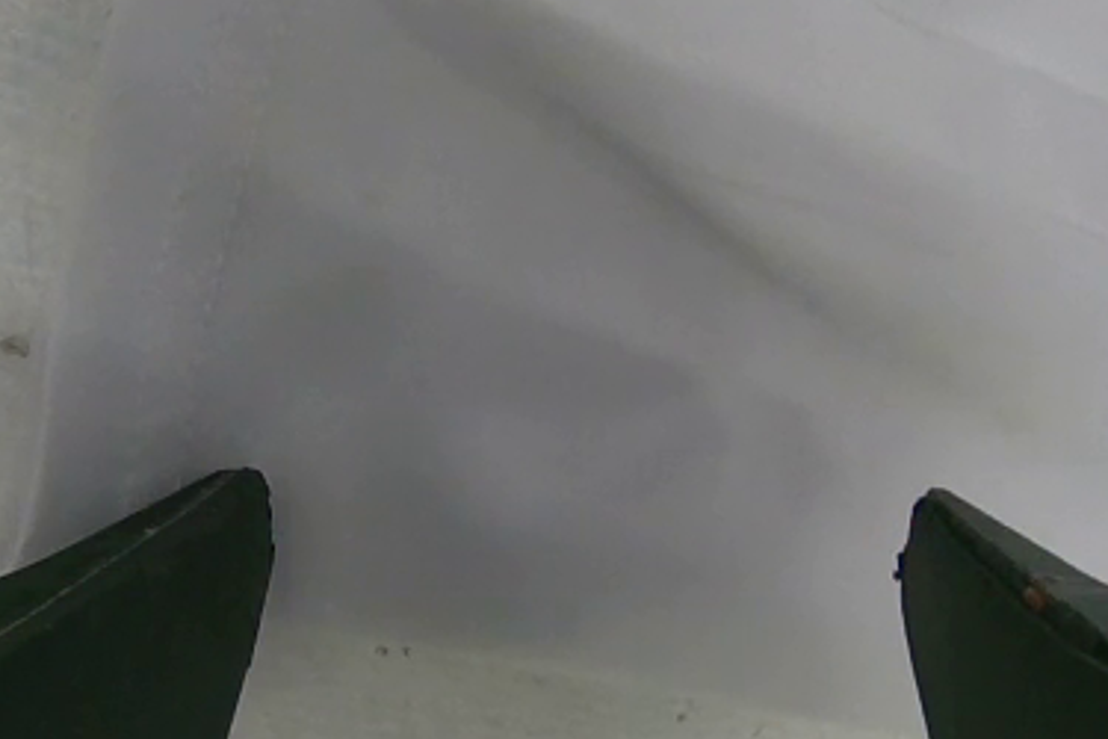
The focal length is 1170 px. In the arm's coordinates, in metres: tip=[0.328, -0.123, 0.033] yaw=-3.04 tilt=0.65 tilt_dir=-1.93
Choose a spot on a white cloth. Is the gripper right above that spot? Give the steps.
White cloth: at (707, 101)
Where the gripper would land: (544, 454)
Offset right in the image ≈ 0.023 m
Offset up in the image ≈ 0.049 m
Image right, in the arm's axes = (cos(yaw), sin(yaw)) = (cos(-3.04), sin(-3.04)) = (-0.995, -0.101)
Image up, in the arm's axes = (-sin(yaw), cos(yaw)) = (0.101, -0.995)
Move = offset right × image right + offset up × image up = 0.023 × (-0.995, -0.101) + 0.049 × (0.101, -0.995) = (-0.018, -0.051) m
New position = tip + move = (0.328, -0.123) + (-0.018, -0.051) = (0.310, -0.174) m
Distance to move = √((-0.018)² + (-0.051)²) = 0.054 m
Lined up (within 0.02 m)? 0.054 ≥ 0.02, so no
